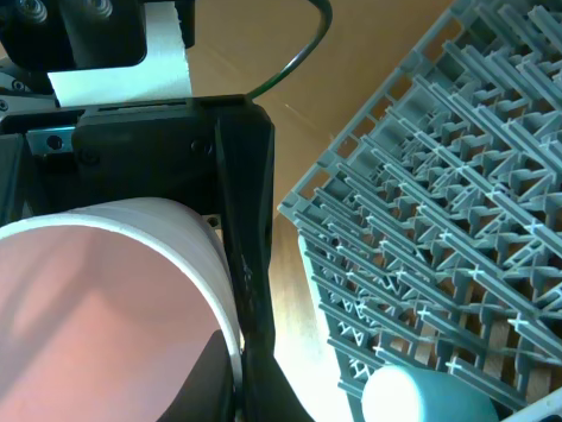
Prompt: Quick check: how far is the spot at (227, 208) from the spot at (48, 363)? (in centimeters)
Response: 7.7 centimeters

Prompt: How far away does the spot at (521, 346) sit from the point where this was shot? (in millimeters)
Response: 342 millimeters

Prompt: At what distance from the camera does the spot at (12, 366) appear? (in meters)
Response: 0.107 meters

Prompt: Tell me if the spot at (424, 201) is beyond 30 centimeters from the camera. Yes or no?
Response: Yes

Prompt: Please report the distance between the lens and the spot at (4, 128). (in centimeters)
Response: 13.2 centimeters

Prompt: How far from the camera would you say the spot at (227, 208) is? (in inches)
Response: 4.7 inches

